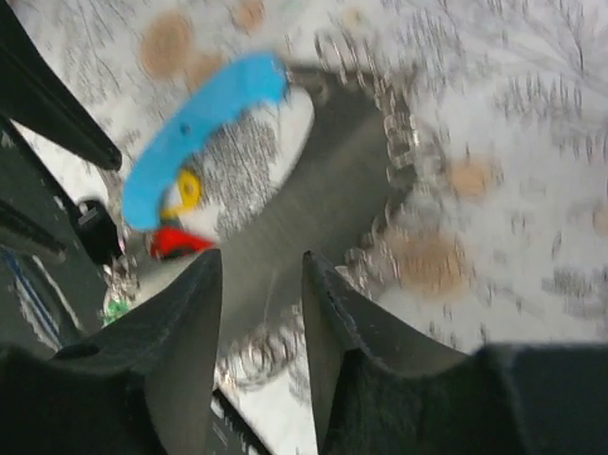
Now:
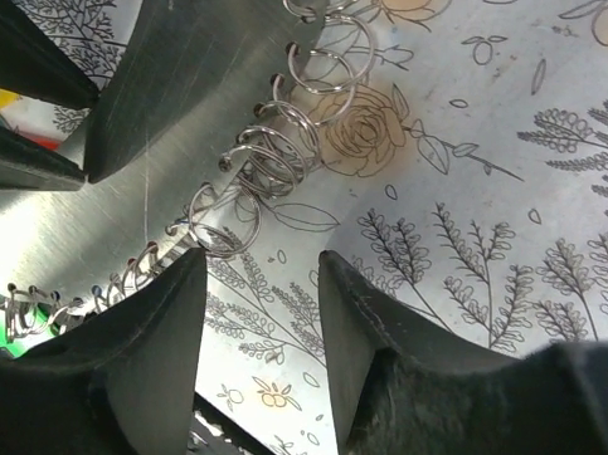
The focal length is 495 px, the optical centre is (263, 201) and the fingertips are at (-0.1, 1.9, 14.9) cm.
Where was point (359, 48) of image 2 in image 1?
[433, 209]
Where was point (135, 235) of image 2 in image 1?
[257, 314]
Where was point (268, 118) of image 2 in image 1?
[366, 247]
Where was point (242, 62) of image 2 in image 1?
[353, 208]
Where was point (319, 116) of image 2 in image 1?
[401, 251]
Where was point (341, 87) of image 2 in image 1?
[419, 233]
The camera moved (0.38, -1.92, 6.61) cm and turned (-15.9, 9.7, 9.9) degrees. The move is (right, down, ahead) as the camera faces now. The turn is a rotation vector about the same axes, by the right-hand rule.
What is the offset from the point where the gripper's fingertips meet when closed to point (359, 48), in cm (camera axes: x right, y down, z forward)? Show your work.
Match in image 1: (433, 209)
Lens distortion: small
With the camera's turn undone = (433, 209) rotated by (15.9, -9.7, -9.9) degrees = (336, 49)
Disparity in x = 336 - 359 = -23 px
Pixels from centre = 336 - 263 = 73 px
Depth = (focal length * move right - pixels from centre * move ahead) / disparity = (495 * 0.38 - 73 * 6.61) / (-23) = (188.1 - 482.53) / (-23) = -294.43 / (-23) = 12.8 cm
Right of the camera = (x - centre x) * depth / focal length = (359 - 263) * 12.8 / 495 = 2.5 cm
Down from the camera = (y - centre y) * depth / focal length = (48 - 201) * 12.8 / 495 = -4.0 cm
Offset = (right, down, depth) - fingertips = (2.5, -4.0, 12.8) - (-0.1, 1.9, 14.9) = (2.6, -5.9, -2.1) cm
Between the fingers? no
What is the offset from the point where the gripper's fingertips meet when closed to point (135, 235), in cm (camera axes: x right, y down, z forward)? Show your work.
Match in image 1: (257, 314)
Lens distortion: small
With the camera's turn undone = (257, 314) rotated by (15.9, -9.7, -9.9) degrees = (181, 182)
Disparity in y = 182 - 235 = -53 px
Pixels from centre = 182 - 201 = -19 px
Depth = (focal length * move down - pixels from centre * move ahead) / disparity = (495 * (-1.92) - (-19) * 6.61) / (-53) = (-950.4 - (-125.59)) / (-53) = -824.81 / (-53) = 15.6 cm
Right of the camera = (x - centre x) * depth / focal length = (135 - 263) * 15.6 / 495 = -4.0 cm
Down from the camera = (y - centre y) * depth / focal length = (235 - 201) * 15.6 / 495 = 1.1 cm
Offset = (right, down, depth) - fingertips = (-4.0, 1.1, 15.6) - (-0.1, 1.9, 14.9) = (-3.9, -0.8, 0.7) cm
Between the fingers? maybe
